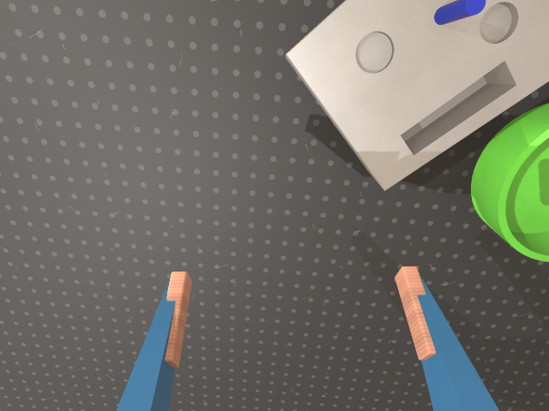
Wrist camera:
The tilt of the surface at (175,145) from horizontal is 0°.
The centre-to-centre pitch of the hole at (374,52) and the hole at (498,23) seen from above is 6 centimetres.
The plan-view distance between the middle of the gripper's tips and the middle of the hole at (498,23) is 15 centimetres.
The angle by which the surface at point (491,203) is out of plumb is 2°.
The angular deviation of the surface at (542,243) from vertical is 3°.
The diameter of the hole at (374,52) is 2 centimetres.
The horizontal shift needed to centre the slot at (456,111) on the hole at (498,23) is 5 centimetres.
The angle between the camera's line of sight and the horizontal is 66°.
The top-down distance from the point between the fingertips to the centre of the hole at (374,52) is 10 centimetres.
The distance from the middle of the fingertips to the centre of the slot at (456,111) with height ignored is 11 centimetres.
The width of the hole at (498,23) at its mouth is 2 centimetres.
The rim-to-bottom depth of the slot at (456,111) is 3 centimetres.
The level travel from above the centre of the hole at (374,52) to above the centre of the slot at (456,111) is 6 centimetres.
